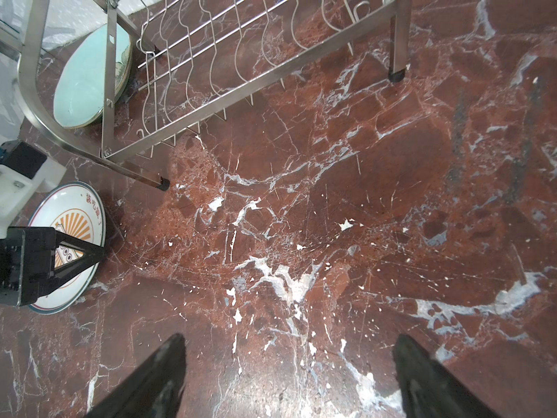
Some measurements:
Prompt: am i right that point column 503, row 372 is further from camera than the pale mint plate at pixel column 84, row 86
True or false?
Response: False.

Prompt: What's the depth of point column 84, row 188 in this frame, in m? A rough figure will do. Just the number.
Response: 0.38

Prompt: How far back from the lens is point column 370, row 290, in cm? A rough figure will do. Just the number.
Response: 21

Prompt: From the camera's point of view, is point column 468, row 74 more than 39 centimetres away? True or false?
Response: False.

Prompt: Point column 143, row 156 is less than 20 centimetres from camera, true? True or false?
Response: False.

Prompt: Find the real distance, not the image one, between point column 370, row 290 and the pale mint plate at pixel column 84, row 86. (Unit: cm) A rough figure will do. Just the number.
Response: 59

